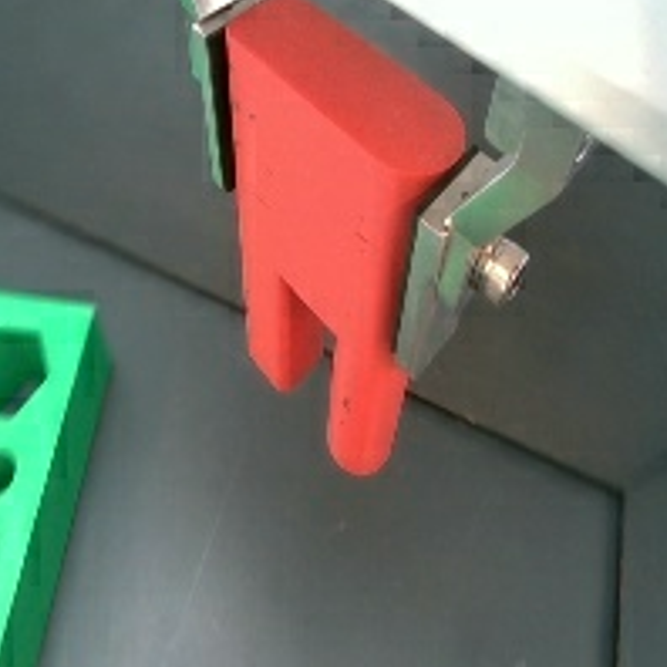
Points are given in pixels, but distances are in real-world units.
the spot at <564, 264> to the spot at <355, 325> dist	25.9 centimetres
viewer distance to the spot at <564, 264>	35.2 centimetres
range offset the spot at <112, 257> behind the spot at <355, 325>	27.8 centimetres
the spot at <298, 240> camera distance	14.1 centimetres
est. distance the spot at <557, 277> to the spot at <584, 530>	12.9 centimetres
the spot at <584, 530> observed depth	36.0 centimetres
